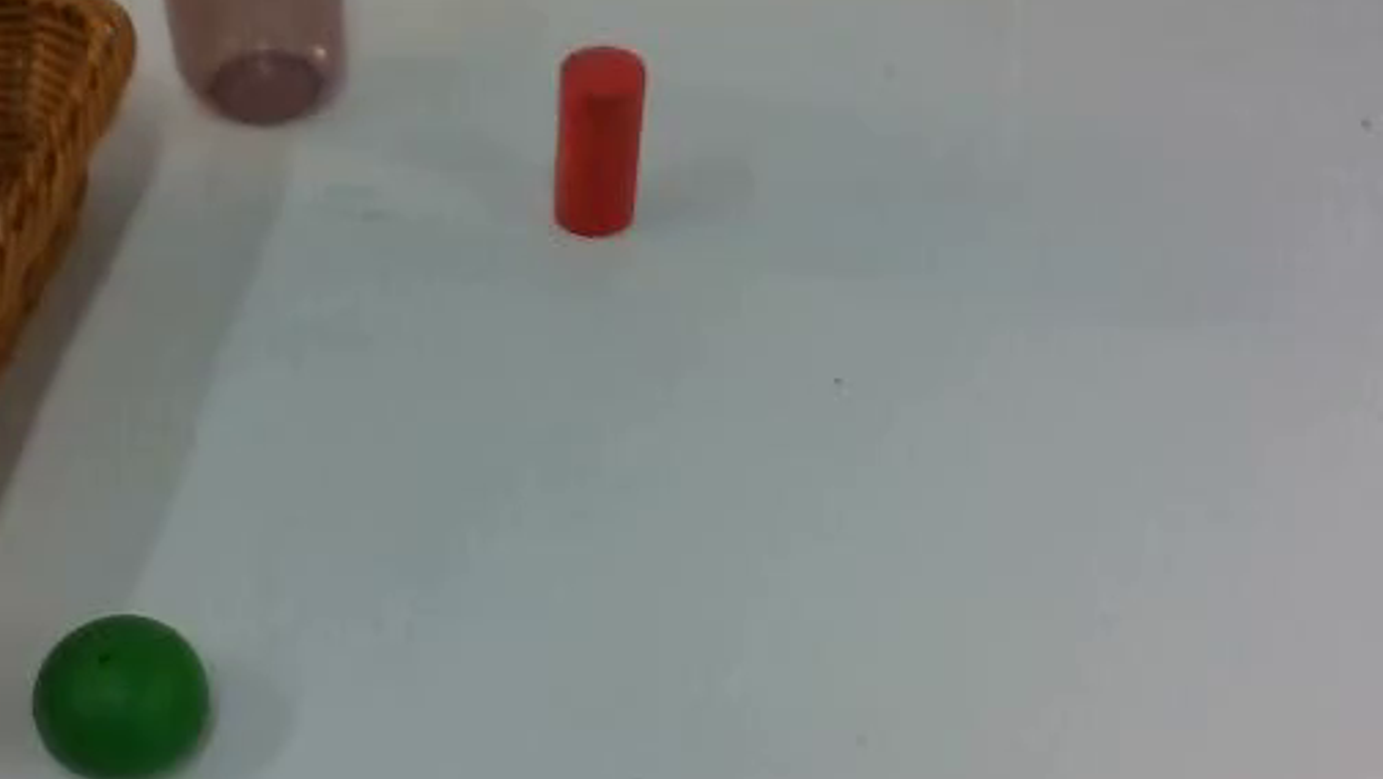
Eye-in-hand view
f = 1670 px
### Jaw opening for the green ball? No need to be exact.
44 millimeters

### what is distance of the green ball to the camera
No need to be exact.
Somewhere near 419 millimeters.

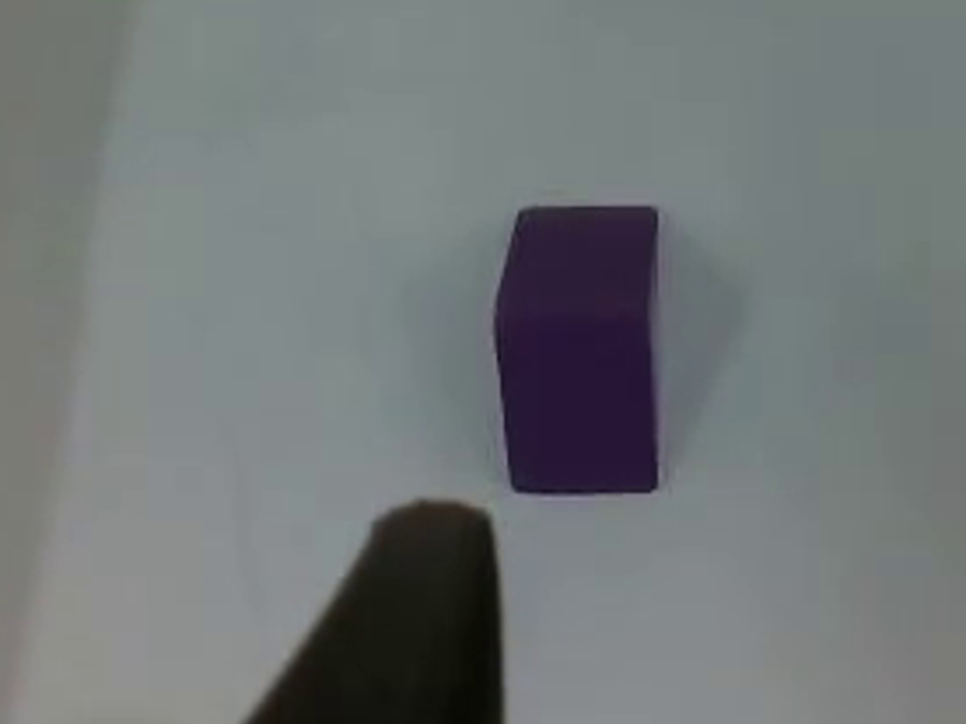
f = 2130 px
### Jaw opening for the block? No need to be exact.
28 millimeters

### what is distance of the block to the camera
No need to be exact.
Somewhere near 387 millimeters.

